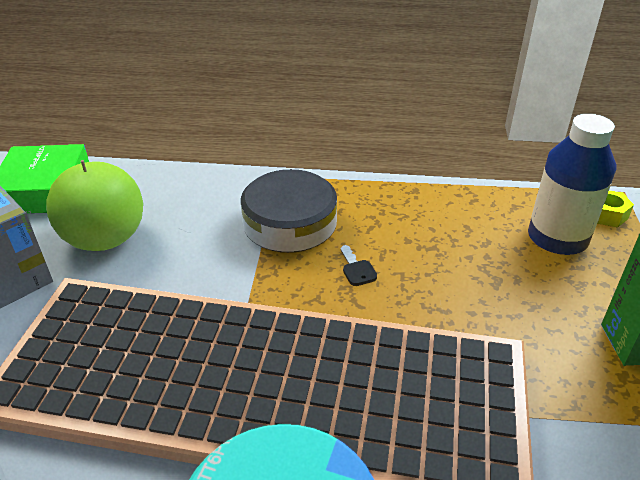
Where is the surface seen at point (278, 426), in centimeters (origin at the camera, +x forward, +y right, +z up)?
(25.9, -1.7, -7.8)

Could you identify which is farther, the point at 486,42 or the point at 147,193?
the point at 486,42

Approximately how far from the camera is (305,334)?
44.8cm

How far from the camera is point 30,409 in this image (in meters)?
0.401

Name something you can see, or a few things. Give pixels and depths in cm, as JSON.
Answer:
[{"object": "bottle", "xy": [574, 187], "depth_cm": 49.0}, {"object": "nut", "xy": [615, 209], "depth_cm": 55.3}]

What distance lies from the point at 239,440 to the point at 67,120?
2291 mm

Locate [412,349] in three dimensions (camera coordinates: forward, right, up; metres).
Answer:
(0.436, 0.065, -0.077)

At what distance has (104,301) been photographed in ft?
1.562

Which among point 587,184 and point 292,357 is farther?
point 587,184

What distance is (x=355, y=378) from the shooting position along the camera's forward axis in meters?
0.416

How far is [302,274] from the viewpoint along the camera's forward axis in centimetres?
51.7

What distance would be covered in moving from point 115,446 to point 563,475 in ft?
0.914

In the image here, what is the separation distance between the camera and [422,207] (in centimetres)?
58.6

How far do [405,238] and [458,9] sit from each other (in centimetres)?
287.5

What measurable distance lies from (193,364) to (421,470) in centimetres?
16.6

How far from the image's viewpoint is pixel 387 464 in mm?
371

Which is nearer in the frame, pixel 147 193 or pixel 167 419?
pixel 167 419

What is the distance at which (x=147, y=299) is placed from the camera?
0.473m
